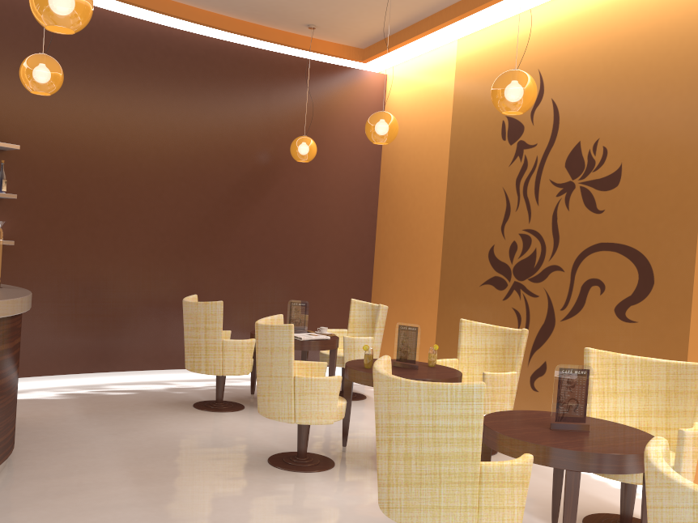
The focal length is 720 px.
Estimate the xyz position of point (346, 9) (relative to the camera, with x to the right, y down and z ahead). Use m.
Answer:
(-0.02, -2.58, 7.38)

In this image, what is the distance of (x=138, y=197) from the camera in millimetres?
7544

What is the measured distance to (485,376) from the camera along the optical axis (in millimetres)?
5463

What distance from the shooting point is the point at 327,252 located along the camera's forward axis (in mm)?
8807

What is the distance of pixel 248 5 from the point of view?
7443 mm

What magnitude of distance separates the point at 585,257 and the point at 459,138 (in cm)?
225

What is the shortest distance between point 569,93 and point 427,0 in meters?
1.76

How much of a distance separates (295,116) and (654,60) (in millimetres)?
4281

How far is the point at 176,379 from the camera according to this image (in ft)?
25.8

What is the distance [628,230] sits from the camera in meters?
5.50

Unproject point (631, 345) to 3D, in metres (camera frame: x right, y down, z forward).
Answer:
(2.11, 0.63, 5.41)

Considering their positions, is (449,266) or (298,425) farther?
(449,266)

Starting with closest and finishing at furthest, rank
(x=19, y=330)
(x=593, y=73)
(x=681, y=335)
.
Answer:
(x=19, y=330) → (x=681, y=335) → (x=593, y=73)

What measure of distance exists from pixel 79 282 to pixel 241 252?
1.86m

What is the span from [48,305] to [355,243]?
368 centimetres

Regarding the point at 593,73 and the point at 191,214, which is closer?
the point at 593,73

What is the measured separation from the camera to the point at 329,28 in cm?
805

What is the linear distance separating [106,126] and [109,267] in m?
1.44

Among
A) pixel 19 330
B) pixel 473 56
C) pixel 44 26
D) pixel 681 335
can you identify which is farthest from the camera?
pixel 473 56

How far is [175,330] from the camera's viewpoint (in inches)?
310

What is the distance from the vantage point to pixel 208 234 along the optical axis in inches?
316

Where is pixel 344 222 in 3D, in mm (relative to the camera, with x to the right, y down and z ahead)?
(-56, -486, 8901)
